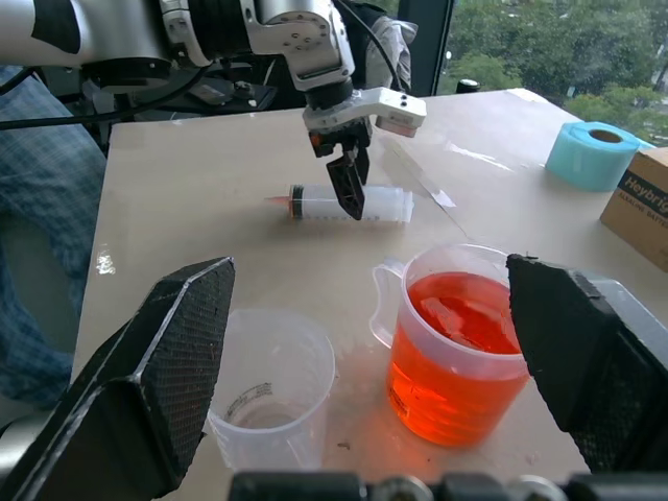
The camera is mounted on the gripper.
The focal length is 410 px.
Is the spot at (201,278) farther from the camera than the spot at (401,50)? no
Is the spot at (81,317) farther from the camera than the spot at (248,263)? no
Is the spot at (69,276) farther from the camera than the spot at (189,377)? yes
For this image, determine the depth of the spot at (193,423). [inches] 2.9 in
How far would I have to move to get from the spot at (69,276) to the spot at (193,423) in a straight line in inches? 26.1 in
